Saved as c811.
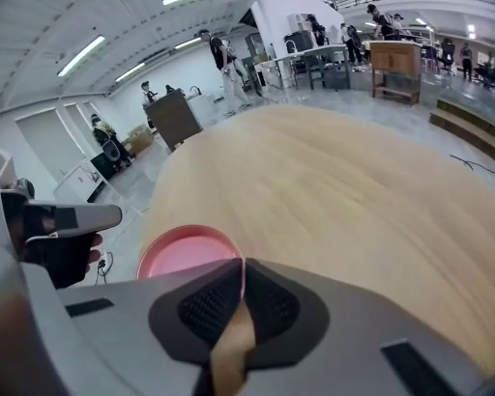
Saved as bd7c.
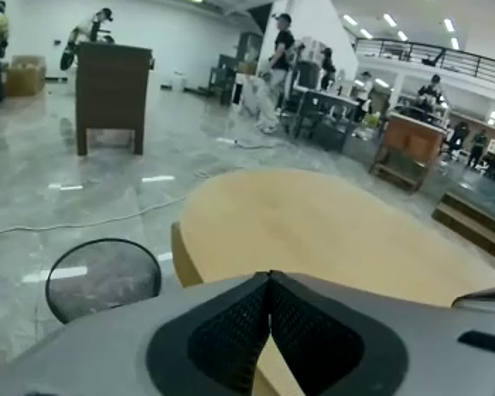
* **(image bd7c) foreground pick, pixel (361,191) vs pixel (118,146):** Pixel (361,191).
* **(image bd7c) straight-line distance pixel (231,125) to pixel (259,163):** 1337 mm.
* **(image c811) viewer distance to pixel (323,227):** 133 mm.
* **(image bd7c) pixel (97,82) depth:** 1051 mm.
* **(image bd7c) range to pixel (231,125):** 2884 mm.
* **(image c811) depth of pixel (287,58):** 2324 mm.
